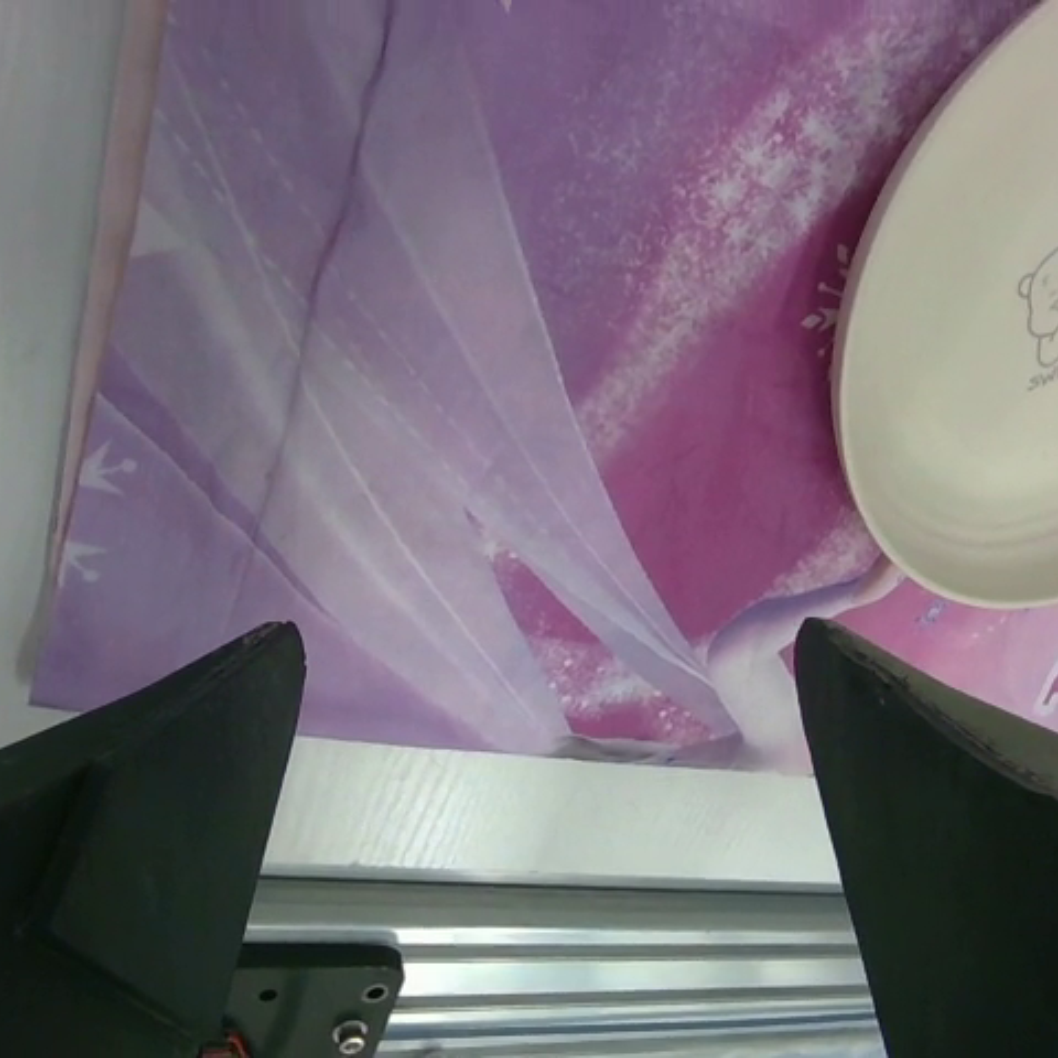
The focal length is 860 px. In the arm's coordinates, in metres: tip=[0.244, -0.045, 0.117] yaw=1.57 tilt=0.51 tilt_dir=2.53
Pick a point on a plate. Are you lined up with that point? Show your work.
Plate: pixel (1037, 375)
Going straight down, the gripper lands at: (434, 444)
Gap right in the picture ~ 0.199 m
Gap up in the picture ~ 0.003 m
Picture right, in the arm's axes = (cos(yaw), sin(yaw)) = (cos(1.57), sin(1.57)) = (0.001, 1.000)
Picture up, in the arm's axes = (-sin(yaw), cos(yaw)) = (-1.000, 0.001)
Move = gap right * picture right + gap up * picture up = 0.199 * (0.001, 1.000) + 0.003 * (-1.000, 0.001) = (-0.003, 0.199) m
Goal = tip + move = (0.244, -0.045) + (-0.003, 0.199) = (0.241, 0.154) m
Length of the move = sqrt((-0.003)**2 + 0.199**2) = 0.199 m
Lined up (within 0.02 m)? 0.199 >= 0.02, so no
